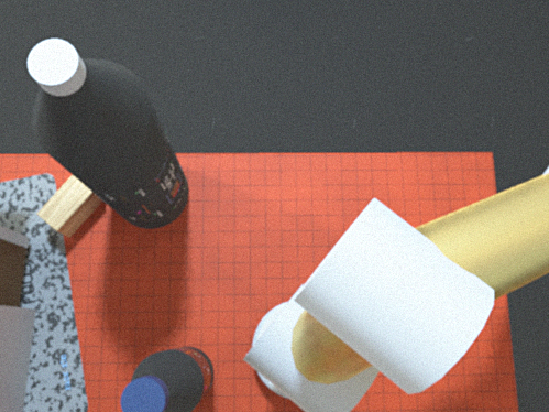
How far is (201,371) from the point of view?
0.476m

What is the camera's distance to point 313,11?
140.9 centimetres

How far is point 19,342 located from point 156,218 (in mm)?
190

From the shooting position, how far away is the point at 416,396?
23.14 inches

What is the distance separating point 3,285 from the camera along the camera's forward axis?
55.1cm

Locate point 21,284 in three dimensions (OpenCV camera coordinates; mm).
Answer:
(-279, 87, 592)

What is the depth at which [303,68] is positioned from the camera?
137.1 cm

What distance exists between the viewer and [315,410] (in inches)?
16.01

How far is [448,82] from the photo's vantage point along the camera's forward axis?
1376mm

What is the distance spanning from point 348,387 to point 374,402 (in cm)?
21.4

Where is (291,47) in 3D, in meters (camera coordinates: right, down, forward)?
(0.042, -0.402, 1.384)

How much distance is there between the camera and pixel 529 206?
33.6cm

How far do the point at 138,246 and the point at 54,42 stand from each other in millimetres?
321
